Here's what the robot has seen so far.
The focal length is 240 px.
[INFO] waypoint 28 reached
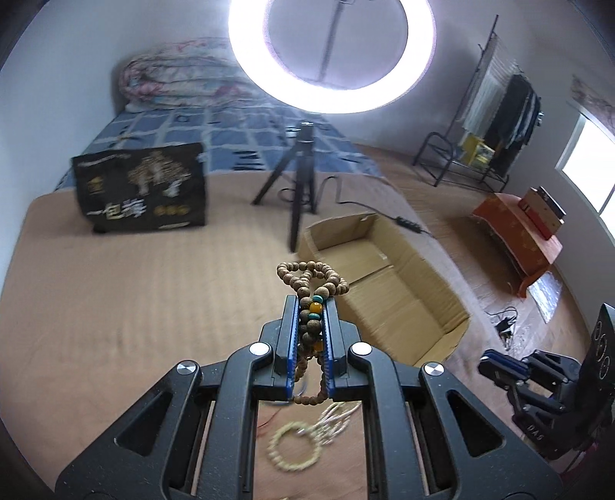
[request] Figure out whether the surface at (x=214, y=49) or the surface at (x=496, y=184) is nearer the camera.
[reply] The surface at (x=214, y=49).
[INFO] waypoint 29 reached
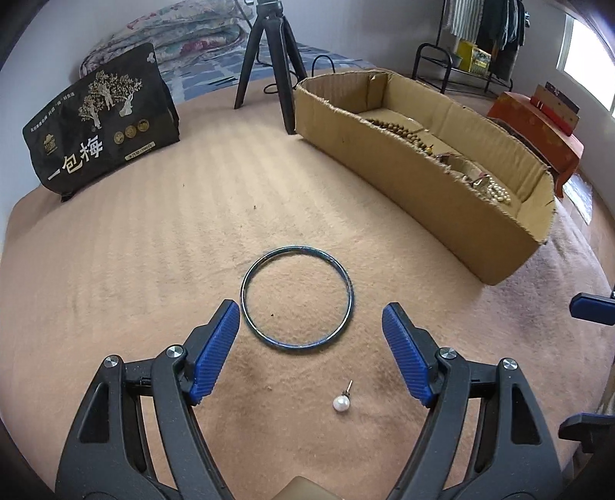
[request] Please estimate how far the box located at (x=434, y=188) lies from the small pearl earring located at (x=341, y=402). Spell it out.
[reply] Fourteen centimetres.
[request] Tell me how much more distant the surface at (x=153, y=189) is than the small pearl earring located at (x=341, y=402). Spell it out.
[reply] Ten centimetres.
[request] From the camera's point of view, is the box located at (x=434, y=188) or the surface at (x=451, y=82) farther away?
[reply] The surface at (x=451, y=82).
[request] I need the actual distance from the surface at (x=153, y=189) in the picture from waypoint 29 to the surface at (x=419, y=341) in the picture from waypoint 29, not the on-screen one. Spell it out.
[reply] Twenty-five centimetres.
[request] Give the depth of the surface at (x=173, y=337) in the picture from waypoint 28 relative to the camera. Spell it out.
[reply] Twenty-four centimetres.
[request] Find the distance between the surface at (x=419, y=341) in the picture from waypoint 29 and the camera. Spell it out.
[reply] Eight centimetres.
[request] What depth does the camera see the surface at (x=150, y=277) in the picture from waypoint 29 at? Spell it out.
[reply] Fifteen centimetres.
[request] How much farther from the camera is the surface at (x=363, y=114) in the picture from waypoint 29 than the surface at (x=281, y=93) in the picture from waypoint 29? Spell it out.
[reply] Four centimetres.
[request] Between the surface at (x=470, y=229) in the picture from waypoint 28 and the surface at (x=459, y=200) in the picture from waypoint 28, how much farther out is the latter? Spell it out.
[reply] Twenty-eight centimetres.
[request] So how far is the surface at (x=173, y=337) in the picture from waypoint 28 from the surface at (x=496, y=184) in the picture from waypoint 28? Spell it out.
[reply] Three hundred fifty-two centimetres.
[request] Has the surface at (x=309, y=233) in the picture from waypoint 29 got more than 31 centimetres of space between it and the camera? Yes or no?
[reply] No.
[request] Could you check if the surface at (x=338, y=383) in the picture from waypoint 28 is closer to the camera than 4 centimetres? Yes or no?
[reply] No.
